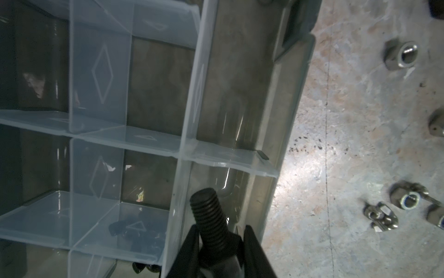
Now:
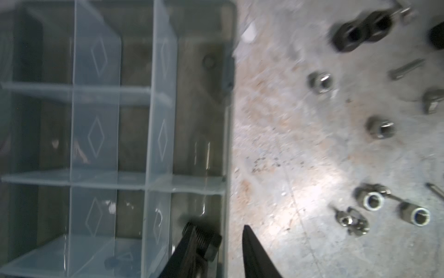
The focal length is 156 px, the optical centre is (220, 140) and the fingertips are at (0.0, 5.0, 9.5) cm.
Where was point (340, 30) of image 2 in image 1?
out of view
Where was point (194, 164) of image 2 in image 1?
[222, 132]
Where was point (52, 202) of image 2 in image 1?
[38, 151]
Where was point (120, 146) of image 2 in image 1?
[130, 93]
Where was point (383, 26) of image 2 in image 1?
out of view
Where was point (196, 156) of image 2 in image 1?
[226, 122]
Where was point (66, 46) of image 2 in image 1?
out of view
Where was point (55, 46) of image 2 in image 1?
out of view
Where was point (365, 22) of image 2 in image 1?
out of view
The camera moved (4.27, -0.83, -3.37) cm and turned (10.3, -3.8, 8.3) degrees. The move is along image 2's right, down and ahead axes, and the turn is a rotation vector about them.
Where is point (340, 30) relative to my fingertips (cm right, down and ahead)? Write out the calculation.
In image 1: out of view, so can't triangulate
Depth by eye ≈ 15.5 cm
Right of the camera ≈ 12.1 cm
Down from the camera ≈ -10.3 cm
From the fingertips = (right, down, depth) - fingertips = (12.1, -10.3, 15.5) - (0.0, 5.0, 9.5) = (12.1, -15.3, 6.0) cm
Between the fingers? no
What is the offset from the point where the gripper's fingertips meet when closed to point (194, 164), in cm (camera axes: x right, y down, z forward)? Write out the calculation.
In image 1: (222, 132)
Lens distortion: small
Corrected for the turn = (222, 132) rotated by (-10.3, 3.8, -8.3) degrees = (233, 159)
Disparity in x = 233 - 194 = 39 px
Pixels from centre = 233 - 220 = 13 px
Depth = (focal length * move right - pixels from centre * move ahead) / disparity = (156 * 4.27 - 13 * (-3.37)) / 39 = (666.12 - (-43.81)) / 39 = 709.93 / 39 = 18.2 cm
Right of the camera = (x - centre x) * depth / focal length = (194 - 220) * 18.2 / 156 = -3.0 cm
Down from the camera = (y - centre y) * depth / focal length = (164 - 140) * 18.2 / 156 = 2.8 cm
From the fingertips = (right, down, depth) - fingertips = (-3.0, 2.8, 18.2) - (0.0, 5.0, 9.5) = (-3.0, -2.2, 8.7) cm
Between the fingers? no
